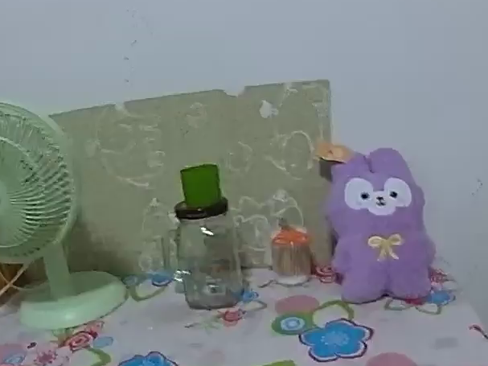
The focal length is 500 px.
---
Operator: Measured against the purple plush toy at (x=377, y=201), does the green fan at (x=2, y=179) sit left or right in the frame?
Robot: Left.
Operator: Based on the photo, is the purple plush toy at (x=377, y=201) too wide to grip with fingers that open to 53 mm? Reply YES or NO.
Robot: YES.
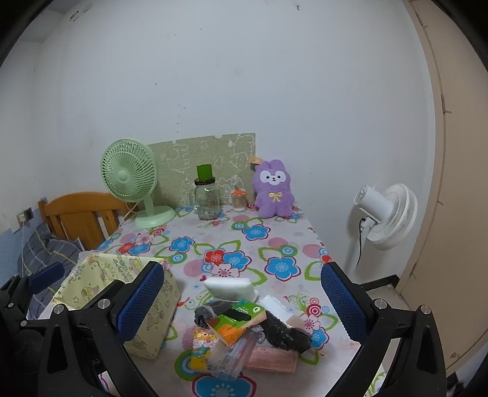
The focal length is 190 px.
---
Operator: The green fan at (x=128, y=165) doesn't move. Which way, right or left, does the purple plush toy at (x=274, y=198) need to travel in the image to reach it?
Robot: Left.
